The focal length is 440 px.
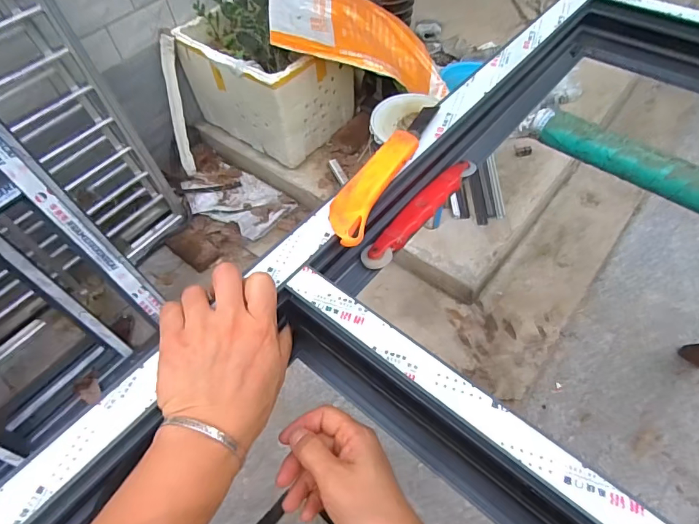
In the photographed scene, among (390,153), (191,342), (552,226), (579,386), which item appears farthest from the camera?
(552,226)

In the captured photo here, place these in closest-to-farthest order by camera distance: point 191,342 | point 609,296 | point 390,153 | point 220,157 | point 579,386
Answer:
1. point 191,342
2. point 390,153
3. point 579,386
4. point 609,296
5. point 220,157

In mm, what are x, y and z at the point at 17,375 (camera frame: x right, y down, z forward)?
(-1152, 396, 1553)

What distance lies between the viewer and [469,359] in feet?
4.848

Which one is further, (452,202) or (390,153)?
(452,202)

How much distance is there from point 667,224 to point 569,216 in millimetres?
354

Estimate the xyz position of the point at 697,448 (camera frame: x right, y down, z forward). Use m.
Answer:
(1.081, 0.578, 1.336)

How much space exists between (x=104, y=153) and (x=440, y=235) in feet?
4.041

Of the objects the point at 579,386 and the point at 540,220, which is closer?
the point at 579,386

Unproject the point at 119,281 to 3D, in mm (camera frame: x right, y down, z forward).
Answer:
(-621, 54, 1202)

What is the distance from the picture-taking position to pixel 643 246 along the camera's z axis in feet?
5.536

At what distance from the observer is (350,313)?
1.144ft

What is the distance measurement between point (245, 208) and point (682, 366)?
5.598ft

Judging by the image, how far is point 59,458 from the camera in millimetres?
296

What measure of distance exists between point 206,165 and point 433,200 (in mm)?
1748

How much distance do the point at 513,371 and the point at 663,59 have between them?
104.6 centimetres

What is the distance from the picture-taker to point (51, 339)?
158.7 centimetres

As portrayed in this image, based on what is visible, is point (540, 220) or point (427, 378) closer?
point (427, 378)

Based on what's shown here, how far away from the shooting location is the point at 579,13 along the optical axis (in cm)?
64.1

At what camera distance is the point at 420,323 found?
5.223 ft

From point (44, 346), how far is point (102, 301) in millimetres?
234

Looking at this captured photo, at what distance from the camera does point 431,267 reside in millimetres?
1579

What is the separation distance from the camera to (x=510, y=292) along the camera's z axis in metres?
1.579
